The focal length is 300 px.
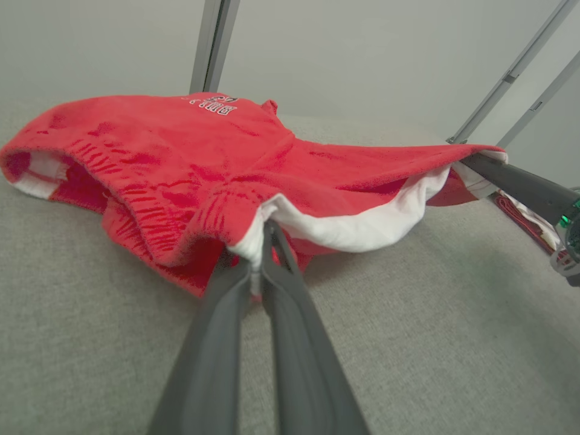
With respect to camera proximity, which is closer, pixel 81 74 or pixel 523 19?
pixel 81 74

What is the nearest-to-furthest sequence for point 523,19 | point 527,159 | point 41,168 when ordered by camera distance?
1. point 41,168
2. point 523,19
3. point 527,159

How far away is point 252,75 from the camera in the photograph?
64.1 centimetres

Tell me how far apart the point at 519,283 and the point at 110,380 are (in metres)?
0.342

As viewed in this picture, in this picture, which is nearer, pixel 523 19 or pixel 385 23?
pixel 385 23

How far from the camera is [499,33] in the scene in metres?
0.928

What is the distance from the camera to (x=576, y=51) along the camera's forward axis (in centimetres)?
98.9

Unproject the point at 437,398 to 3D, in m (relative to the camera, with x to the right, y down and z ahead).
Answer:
(0.083, 0.103, 0.176)

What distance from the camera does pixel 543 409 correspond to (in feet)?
0.669

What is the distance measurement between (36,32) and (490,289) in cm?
67.0

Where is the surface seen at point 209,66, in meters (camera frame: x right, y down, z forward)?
(-0.163, -0.311, 0.582)

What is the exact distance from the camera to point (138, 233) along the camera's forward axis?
14.0 centimetres

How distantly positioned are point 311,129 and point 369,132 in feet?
0.389

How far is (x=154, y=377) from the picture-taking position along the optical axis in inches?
4.92

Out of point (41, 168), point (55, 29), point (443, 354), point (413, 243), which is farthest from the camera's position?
point (55, 29)

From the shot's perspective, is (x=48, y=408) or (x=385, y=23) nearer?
(x=48, y=408)

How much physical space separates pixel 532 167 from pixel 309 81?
995 millimetres

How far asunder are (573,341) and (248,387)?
0.303 meters

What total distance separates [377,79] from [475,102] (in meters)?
0.556

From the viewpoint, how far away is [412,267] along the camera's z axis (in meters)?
0.244

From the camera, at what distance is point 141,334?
0.440 feet

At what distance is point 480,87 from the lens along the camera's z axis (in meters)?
1.084

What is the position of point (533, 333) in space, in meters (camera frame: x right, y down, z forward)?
(0.196, 0.094, 0.253)
